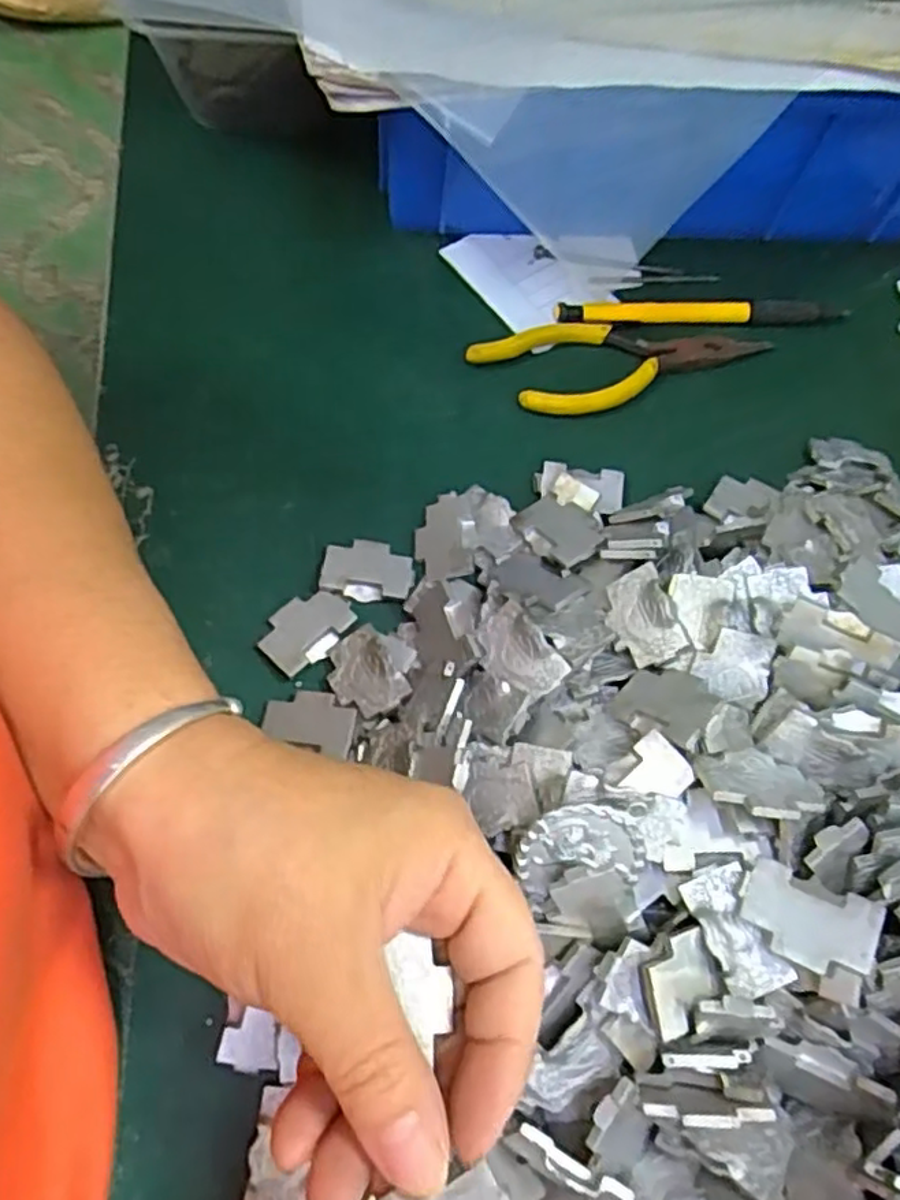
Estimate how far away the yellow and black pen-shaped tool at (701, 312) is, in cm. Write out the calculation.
Edges: (556, 310), (846, 314)
True size parallel to the image plane: about 13.6 cm
Size in pixels = sqrt((846 - 556)^2 + (314 - 310)^2) = 290 px
Focal length: about 790 px
Depth = focal length * true size / size in pixels = 790 * 13.6 / 290 = 37.0 cm
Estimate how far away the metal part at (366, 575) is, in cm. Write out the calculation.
Edges: (319, 572), (414, 572)
True size parallel to the image plane: about 3.8 cm
Size in pixels = 414 - 319 = 95 px
Depth = focal length * true size / size in pixels = 790 * 3.8 / 95 = 31.6 cm
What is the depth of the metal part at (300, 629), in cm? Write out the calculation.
Edges: (272, 663), (341, 596)
True size parallel to the image plane: about 3.7 cm
Size in pixels = sqrt((341 - 272)^2 + (663 - 596)^2) = 96 px
Depth = focal length * true size / size in pixels = 790 * 3.7 / 96 = 30.4 cm
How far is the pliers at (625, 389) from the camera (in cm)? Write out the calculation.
Edges: (467, 348), (772, 348)
True size parallel to the image plane: about 13.8 cm
Size in pixels = 772 - 467 = 305 px
Depth = focal length * true size / size in pixels = 790 * 13.8 / 305 = 35.7 cm
